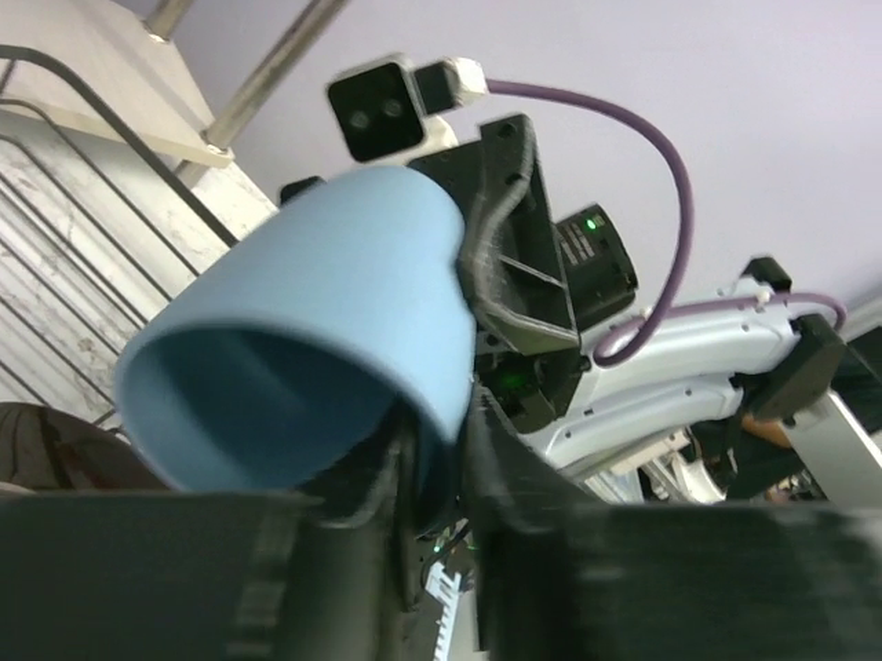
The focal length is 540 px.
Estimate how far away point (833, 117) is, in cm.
60.8
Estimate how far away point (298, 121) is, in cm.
68.4
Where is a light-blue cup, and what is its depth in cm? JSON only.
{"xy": [335, 316], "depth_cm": 10.2}
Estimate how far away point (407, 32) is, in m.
0.624
